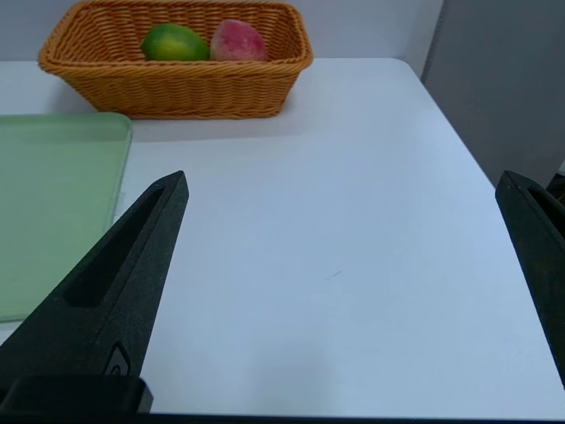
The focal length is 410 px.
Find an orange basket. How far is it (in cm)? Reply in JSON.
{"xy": [134, 87], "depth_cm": 44.0}
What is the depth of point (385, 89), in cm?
58.5
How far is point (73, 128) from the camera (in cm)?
46.4
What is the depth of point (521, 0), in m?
0.706
